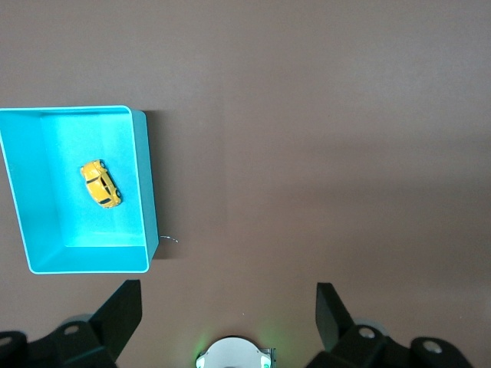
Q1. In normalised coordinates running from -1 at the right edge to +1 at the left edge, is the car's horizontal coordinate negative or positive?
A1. positive

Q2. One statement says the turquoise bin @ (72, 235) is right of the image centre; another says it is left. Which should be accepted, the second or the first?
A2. the second

